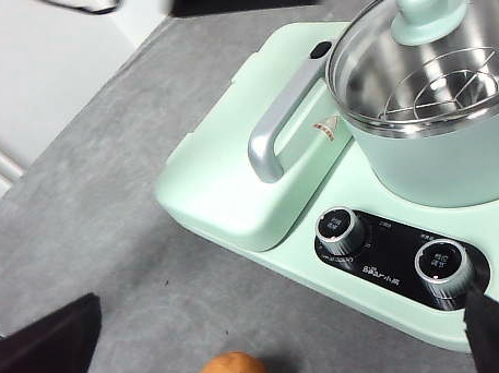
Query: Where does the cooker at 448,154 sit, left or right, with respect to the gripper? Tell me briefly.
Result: Right, no doubt.
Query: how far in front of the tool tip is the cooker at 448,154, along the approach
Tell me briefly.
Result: Estimated 18.8cm.
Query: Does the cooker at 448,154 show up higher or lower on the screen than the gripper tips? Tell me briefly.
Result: The cooker at 448,154 is higher in the photo.
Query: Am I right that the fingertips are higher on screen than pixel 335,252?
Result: No.
